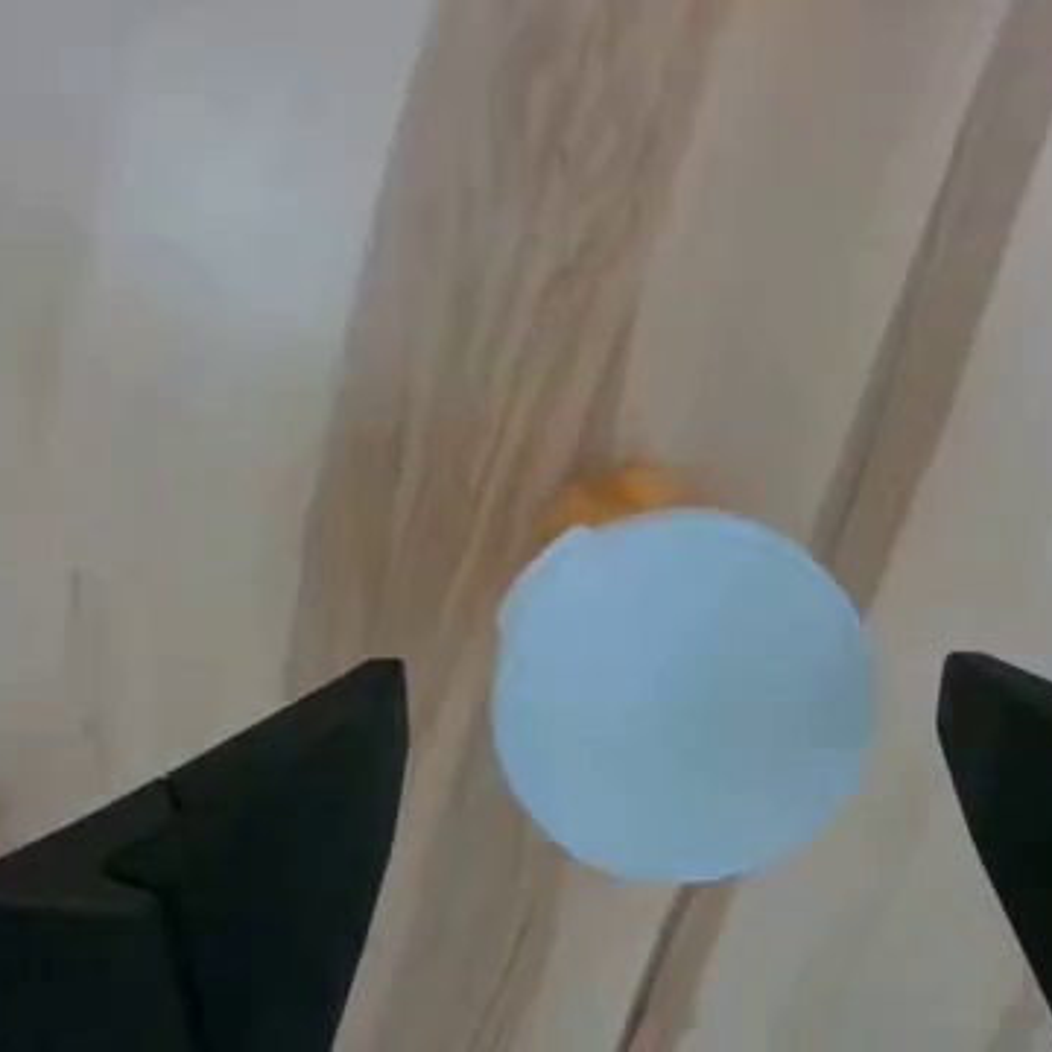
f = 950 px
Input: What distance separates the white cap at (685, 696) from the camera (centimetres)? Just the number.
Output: 11.4
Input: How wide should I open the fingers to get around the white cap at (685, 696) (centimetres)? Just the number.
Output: 5.0
